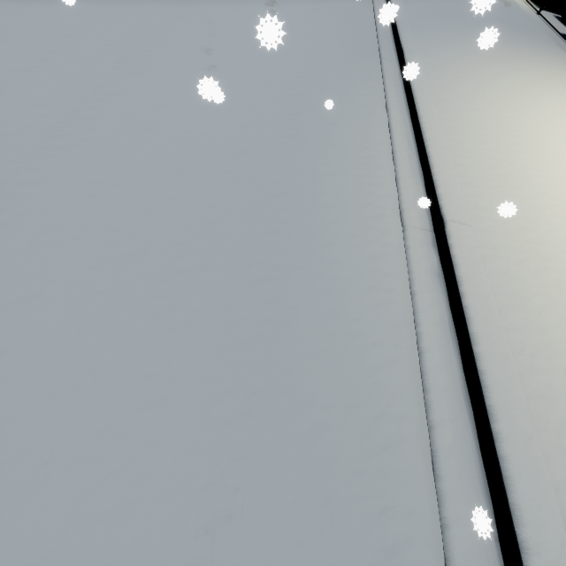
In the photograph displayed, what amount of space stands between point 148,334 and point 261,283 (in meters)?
1.12

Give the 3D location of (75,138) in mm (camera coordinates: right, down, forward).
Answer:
(-2515, -1753, 3432)

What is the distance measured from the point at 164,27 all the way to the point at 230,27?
133 cm

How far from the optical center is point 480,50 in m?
7.02

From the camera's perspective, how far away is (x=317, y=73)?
17.8 ft

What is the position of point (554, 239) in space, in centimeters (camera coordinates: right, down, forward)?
(347, -56, 362)

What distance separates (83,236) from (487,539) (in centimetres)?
416

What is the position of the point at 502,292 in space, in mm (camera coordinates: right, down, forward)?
(2319, 98, 2986)

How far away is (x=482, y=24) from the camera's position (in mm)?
8312

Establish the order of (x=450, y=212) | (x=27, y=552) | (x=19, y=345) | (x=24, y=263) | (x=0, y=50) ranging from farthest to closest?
1. (x=0, y=50)
2. (x=450, y=212)
3. (x=24, y=263)
4. (x=19, y=345)
5. (x=27, y=552)

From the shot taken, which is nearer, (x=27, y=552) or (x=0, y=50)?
(x=27, y=552)

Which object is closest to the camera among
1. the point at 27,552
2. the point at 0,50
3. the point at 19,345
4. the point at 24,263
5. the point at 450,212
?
the point at 27,552

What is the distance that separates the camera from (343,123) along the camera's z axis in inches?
184

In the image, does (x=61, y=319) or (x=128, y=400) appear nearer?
(x=128, y=400)

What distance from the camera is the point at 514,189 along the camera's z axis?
405cm

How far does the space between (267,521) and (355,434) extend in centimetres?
87

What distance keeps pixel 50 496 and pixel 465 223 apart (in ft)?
14.9

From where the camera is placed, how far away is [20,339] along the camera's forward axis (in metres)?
2.22

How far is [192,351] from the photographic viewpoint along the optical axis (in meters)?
2.39

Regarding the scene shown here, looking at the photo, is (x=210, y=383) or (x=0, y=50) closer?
(x=210, y=383)

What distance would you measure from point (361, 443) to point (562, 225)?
4.08 meters

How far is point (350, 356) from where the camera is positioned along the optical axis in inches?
103

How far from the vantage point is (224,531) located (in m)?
1.85
